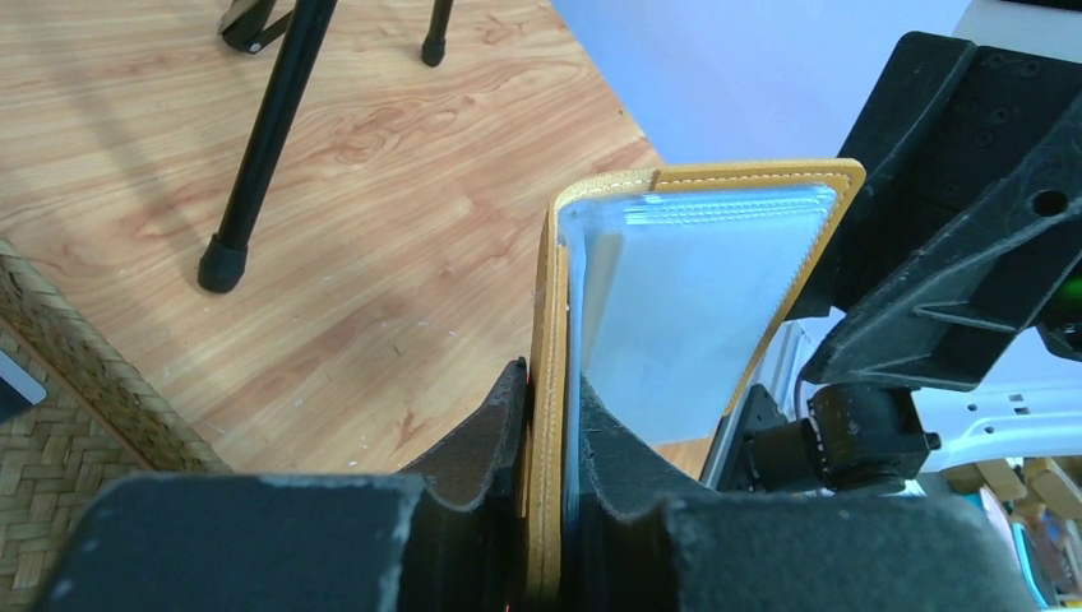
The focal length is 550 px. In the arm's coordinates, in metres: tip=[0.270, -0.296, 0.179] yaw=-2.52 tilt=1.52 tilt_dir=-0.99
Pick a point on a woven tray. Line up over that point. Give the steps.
Woven tray: pixel (102, 430)
Going straight down, the gripper lands at: (546, 375)
Offset right in the image ≈ -0.092 m
Offset up in the image ≈ 0.012 m (measured parallel to the ground, though from here the point appears below the landing spot)
Image right, in the arm's axes = (cos(yaw), sin(yaw)) = (cos(-2.52), sin(-2.52)) = (-0.813, -0.582)
Image up, in the arm's axes = (-sin(yaw), cos(yaw)) = (0.582, -0.813)
Move = offset right · image right + offset up · image up = -0.092 · (-0.813, -0.582) + 0.012 · (0.582, -0.813) = (0.082, 0.044) m
Goal = tip + move = (0.270, -0.296) + (0.082, 0.044) = (0.352, -0.252) m
Length of the move = √(0.082² + 0.044²) = 0.093 m
Lined up before moving (within 0.02 m)? 0.093 ≥ 0.02, so no
